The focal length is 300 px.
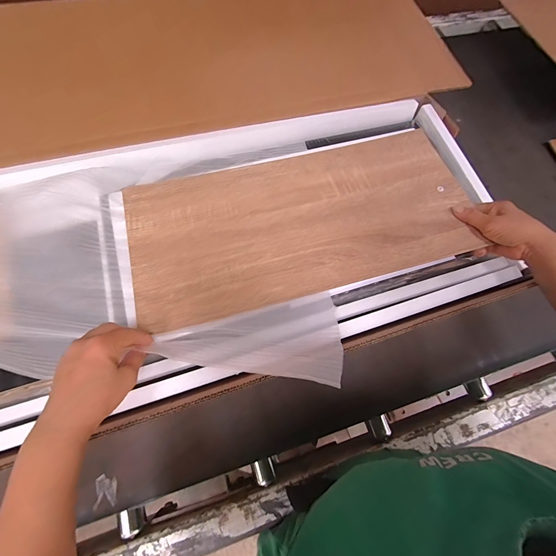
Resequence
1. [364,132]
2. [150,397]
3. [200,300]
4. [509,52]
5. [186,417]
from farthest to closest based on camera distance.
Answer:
[509,52] → [364,132] → [186,417] → [200,300] → [150,397]

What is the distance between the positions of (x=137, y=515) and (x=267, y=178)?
21.66 inches

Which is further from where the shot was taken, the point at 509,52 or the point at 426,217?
the point at 509,52

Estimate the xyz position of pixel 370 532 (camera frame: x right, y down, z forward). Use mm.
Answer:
(65, 178, 209)

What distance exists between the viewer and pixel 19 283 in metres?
0.42

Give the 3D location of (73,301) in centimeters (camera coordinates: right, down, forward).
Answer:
(-28.3, 3.2, 41.5)

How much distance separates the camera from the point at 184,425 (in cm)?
46.1

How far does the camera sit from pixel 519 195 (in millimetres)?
700

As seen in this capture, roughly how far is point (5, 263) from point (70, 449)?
1.032 feet

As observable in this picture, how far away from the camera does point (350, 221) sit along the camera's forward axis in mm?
474

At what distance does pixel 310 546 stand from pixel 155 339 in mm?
272

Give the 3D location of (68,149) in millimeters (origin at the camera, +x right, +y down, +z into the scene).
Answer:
(-432, -265, 618)

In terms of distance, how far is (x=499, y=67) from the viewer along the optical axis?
0.73 metres

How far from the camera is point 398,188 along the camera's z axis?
1.634ft

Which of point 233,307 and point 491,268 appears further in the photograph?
point 491,268

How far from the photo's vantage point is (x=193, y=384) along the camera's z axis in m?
0.38

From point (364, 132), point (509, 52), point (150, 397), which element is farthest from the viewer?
point (509, 52)

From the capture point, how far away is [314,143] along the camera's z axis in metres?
0.56

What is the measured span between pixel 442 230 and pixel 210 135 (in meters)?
0.42

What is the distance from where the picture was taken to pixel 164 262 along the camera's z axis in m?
0.44

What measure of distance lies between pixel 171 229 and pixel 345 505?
0.40 m

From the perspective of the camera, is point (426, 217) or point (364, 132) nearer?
point (426, 217)

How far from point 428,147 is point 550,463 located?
4.709 feet
